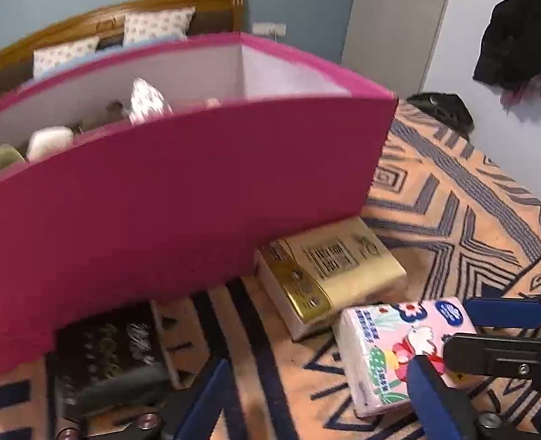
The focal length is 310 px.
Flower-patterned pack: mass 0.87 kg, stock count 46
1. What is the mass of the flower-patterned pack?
The flower-patterned pack has a mass of 0.87 kg.
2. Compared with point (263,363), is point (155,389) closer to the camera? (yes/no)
yes
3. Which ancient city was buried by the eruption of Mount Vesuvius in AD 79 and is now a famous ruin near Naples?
Pompeii
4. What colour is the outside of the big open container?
Magenta
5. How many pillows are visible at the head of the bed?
There are two pillows at the head of the bed.
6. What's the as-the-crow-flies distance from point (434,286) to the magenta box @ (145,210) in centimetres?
18.2 centimetres
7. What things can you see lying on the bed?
A large open box, three small packs and a dark bag
